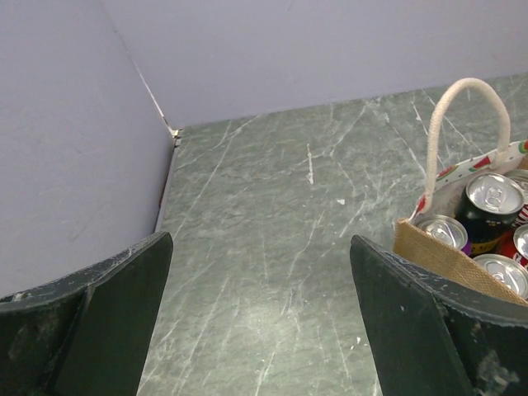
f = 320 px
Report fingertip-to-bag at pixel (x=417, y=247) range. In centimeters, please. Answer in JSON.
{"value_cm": 25.3}
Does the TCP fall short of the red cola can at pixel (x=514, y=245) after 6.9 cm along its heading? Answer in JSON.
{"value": true}
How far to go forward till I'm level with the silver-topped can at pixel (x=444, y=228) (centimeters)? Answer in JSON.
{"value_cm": 12.6}
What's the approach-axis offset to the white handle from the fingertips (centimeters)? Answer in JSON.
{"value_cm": 19.7}
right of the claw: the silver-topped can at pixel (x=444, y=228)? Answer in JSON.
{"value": true}
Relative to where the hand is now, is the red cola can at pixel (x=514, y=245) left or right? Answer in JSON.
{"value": "right"}
